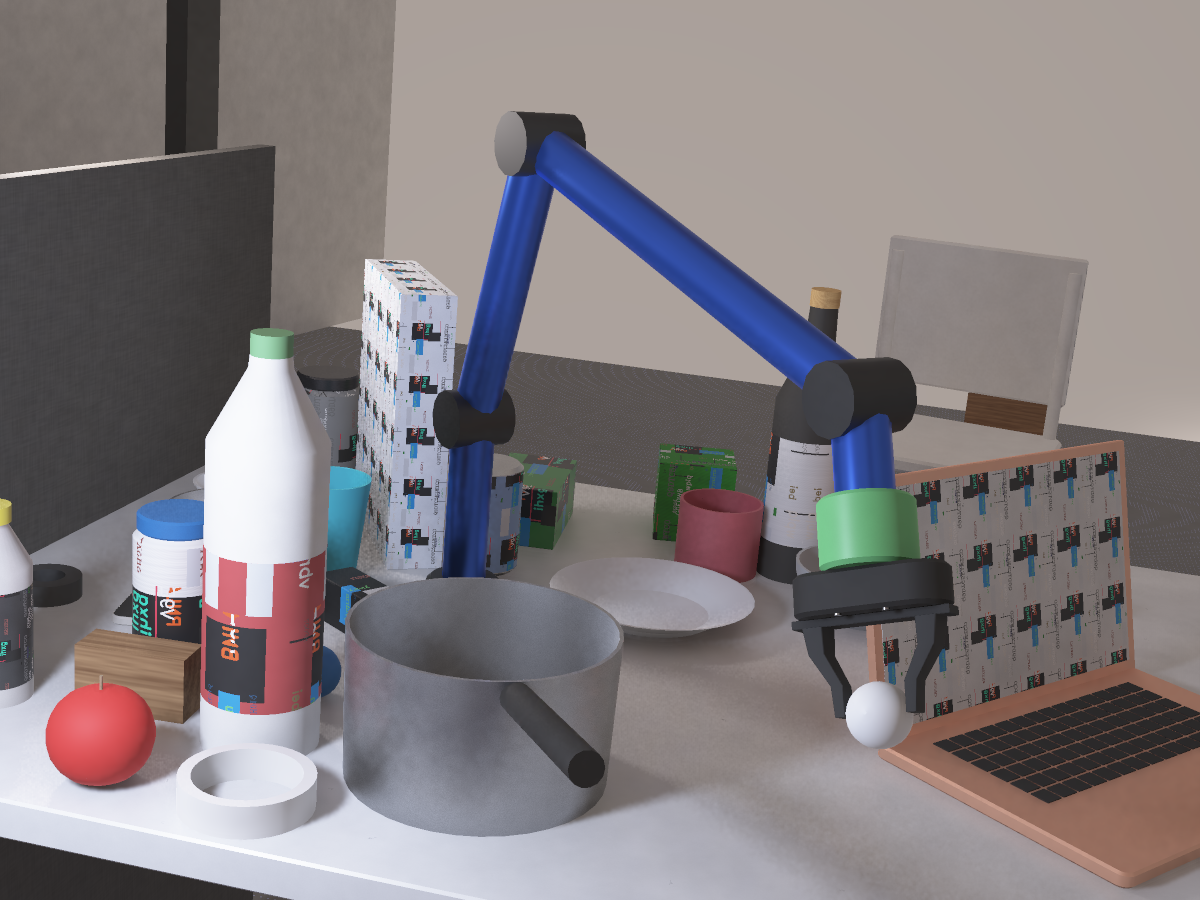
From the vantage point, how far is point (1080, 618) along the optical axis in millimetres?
1396

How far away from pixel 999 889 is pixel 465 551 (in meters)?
0.578

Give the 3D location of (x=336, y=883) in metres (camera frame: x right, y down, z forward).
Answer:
(-0.170, 0.280, 1.019)

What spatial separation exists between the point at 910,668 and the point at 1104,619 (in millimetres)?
494

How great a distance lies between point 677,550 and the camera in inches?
64.30

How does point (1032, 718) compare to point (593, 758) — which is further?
point (1032, 718)

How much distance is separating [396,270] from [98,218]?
0.972ft

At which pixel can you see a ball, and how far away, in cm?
(878, 715), 98.8 cm

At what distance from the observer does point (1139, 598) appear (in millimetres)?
1675

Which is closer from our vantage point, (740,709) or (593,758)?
(593,758)

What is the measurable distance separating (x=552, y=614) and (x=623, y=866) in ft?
0.767

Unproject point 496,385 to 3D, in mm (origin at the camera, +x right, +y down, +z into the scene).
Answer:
(-91, -57, 1390)

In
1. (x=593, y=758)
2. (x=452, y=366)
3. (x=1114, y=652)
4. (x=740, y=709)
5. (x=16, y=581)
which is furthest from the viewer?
(x=452, y=366)

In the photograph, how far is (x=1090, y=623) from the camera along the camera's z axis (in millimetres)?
1405

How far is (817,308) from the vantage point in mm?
1577

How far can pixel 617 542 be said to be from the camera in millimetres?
1709

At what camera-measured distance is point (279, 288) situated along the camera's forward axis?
588.6 centimetres

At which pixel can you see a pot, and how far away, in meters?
(470, 727), 1.049 meters

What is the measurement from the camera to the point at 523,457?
1770 millimetres
